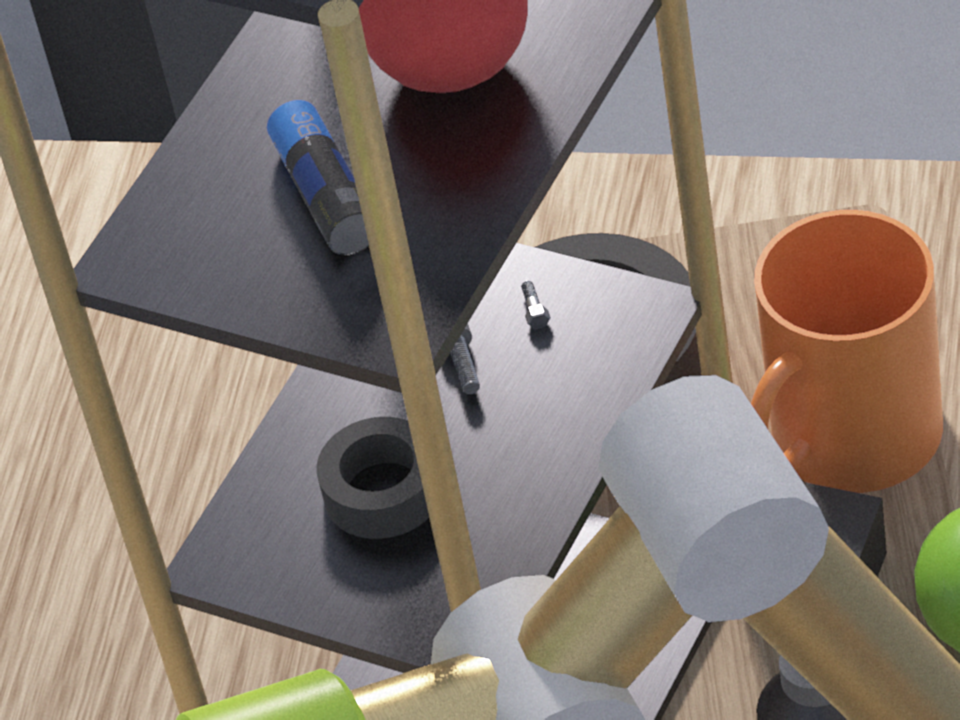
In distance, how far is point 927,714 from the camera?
135.0cm

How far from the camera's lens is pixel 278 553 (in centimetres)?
154.4

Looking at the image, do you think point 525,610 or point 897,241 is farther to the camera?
point 897,241

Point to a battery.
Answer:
(319, 174)

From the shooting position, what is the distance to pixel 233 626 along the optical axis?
1.772m

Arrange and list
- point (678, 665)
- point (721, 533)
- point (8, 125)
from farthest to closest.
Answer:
point (678, 665) > point (8, 125) > point (721, 533)

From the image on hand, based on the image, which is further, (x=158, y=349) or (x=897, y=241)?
(x=158, y=349)

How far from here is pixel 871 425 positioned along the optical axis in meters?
1.739

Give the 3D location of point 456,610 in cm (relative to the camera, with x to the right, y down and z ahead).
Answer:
(-0.8, 8.8, 129.7)

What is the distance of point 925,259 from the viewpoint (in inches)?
67.80

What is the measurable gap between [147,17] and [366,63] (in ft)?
5.129

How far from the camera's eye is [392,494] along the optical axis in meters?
1.532

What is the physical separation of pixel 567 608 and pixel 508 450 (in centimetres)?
30.7

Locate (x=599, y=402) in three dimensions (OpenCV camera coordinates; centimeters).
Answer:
(5.1, 1.8, 157.7)

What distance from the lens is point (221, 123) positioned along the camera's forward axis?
4.772 ft

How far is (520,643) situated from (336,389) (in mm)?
345

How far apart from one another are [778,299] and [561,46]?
341mm

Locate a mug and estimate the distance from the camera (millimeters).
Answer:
(857, 382), 1716 millimeters

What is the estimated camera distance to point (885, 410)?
1734 mm
